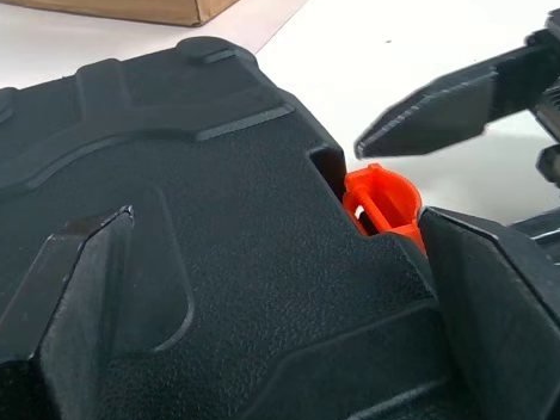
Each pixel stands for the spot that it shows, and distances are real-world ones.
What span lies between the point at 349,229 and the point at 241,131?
0.052 meters

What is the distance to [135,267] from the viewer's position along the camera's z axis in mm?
110

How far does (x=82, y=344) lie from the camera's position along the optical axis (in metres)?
0.071

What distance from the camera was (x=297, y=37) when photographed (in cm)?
33.4

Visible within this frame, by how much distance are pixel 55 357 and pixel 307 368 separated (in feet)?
0.150

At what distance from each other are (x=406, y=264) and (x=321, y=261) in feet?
0.059

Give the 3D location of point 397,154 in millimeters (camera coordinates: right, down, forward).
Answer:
(41, -19, 170)

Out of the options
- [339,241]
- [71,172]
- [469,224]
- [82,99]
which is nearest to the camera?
[469,224]

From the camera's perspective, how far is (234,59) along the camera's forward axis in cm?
18.4

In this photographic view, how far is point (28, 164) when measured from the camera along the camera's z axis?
0.467ft

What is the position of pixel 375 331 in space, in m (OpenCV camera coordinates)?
(0.018, 0.023, 0.094)

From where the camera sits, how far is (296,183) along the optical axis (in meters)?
0.128

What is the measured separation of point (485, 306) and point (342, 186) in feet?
0.233

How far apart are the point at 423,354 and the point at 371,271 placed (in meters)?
0.021

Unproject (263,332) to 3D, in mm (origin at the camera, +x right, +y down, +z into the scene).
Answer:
(-3, 25, 96)

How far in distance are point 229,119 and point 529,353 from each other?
4.16 inches

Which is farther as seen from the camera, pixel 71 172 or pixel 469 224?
pixel 71 172

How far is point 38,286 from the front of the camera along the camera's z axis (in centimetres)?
6.5

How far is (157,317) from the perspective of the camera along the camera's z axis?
9.9cm

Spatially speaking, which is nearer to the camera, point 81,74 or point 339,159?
point 339,159

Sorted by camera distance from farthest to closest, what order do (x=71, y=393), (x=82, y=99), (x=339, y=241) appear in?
1. (x=82, y=99)
2. (x=339, y=241)
3. (x=71, y=393)

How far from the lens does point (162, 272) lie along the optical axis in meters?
0.108

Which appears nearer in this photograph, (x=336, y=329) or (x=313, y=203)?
(x=336, y=329)
